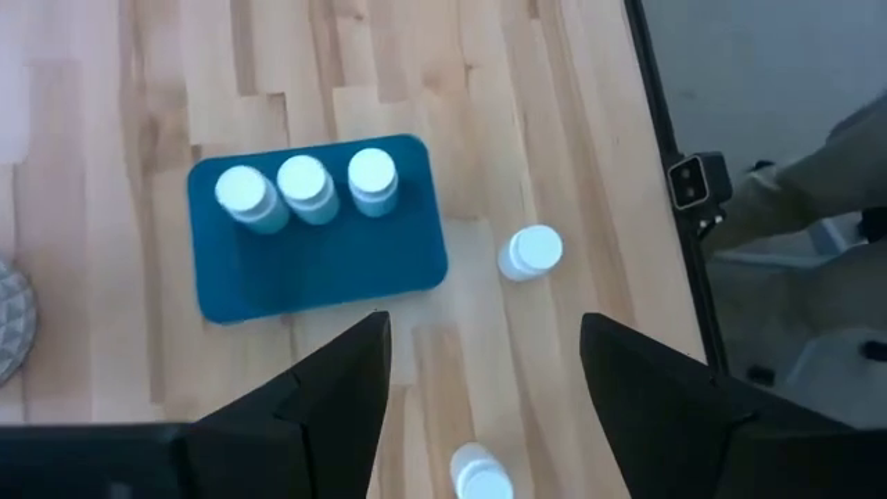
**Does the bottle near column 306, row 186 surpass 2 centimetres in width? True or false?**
true

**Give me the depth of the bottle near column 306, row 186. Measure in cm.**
33.8 centimetres

